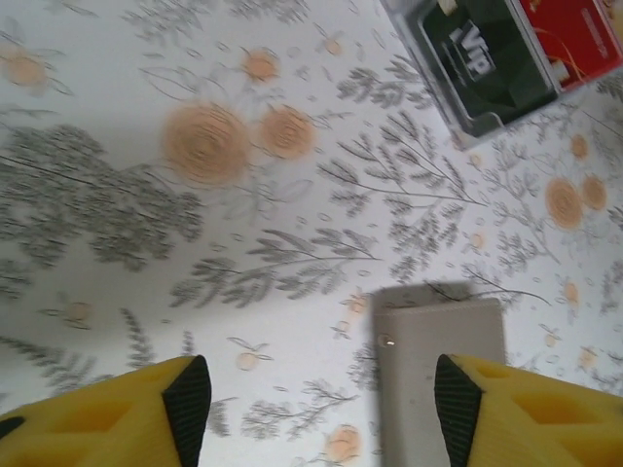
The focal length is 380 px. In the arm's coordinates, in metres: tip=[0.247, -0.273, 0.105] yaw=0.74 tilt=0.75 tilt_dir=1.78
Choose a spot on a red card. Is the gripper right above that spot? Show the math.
Red card: pixel (574, 29)
Where the gripper would land: (237, 341)
Error right in the image ≈ 0.163 m
Error up in the image ≈ 0.160 m
Image right, in the arm's axes = (cos(yaw), sin(yaw)) = (cos(0.74), sin(0.74)) = (0.738, 0.674)
Image up, in the arm's axes = (-sin(yaw), cos(yaw)) = (-0.674, 0.738)
Move = error right * image right + error up * image up = 0.163 * (0.738, 0.674) + 0.160 * (-0.674, 0.738) = (0.012, 0.228) m
Goal = tip + move = (0.247, -0.273) + (0.012, 0.228) = (0.259, -0.045) m
Length of the move = sqrt(0.012^2 + 0.228^2) = 0.228 m
Lined up (within 0.02 m)? 0.228 >= 0.02, so no
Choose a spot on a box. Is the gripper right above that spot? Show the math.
Box: pixel (487, 122)
Where the gripper would land: (237, 341)
Error right in the image ≈ 0.146 m
Error up in the image ≈ 0.124 m
Image right, in the arm's axes = (cos(yaw), sin(yaw)) = (cos(0.74), sin(0.74)) = (0.738, 0.674)
Image up, in the arm's axes = (-sin(yaw), cos(yaw)) = (-0.674, 0.738)
Move = error right * image right + error up * image up = 0.146 * (0.738, 0.674) + 0.124 * (-0.674, 0.738) = (0.024, 0.190) m
Goal = tip + move = (0.247, -0.273) + (0.024, 0.190) = (0.271, -0.083) m
Length of the move = sqrt(0.024^2 + 0.190^2) = 0.192 m
Lined up (within 0.02 m)? 0.192 >= 0.02, so no
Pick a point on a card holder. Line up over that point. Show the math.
Card holder: pixel (419, 399)
Where the gripper would land: (237, 341)
Error right in the image ≈ 0.094 m
Error up in the image ≈ -0.034 m
Image right, in the arm's axes = (cos(yaw), sin(yaw)) = (cos(0.74), sin(0.74)) = (0.738, 0.674)
Image up, in the arm's axes = (-sin(yaw), cos(yaw)) = (-0.674, 0.738)
Move = error right * image right + error up * image up = 0.094 * (0.738, 0.674) + (-0.034) * (-0.674, 0.738) = (0.092, 0.038) m
Goal = tip + move = (0.247, -0.273) + (0.092, 0.038) = (0.339, -0.235) m
Length of the move = sqrt(0.092^2 + 0.038^2) = 0.100 m
Lined up before moving (within 0.02 m)? 0.100 >= 0.02, so no
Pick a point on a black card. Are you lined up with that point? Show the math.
Black card: pixel (482, 53)
Where the gripper would land: (237, 341)
Error right in the image ≈ 0.130 m
Error up in the image ≈ 0.157 m
Image right, in the arm's axes = (cos(yaw), sin(yaw)) = (cos(0.74), sin(0.74)) = (0.738, 0.674)
Image up, in the arm's axes = (-sin(yaw), cos(yaw)) = (-0.674, 0.738)
Move = error right * image right + error up * image up = 0.130 * (0.738, 0.674) + 0.157 * (-0.674, 0.738) = (-0.010, 0.203) m
Goal = tip + move = (0.247, -0.273) + (-0.010, 0.203) = (0.237, -0.070) m
Length of the move = sqrt((-0.010)^2 + 0.203^2) = 0.203 m
Lined up (within 0.02 m)? 0.203 >= 0.02, so no
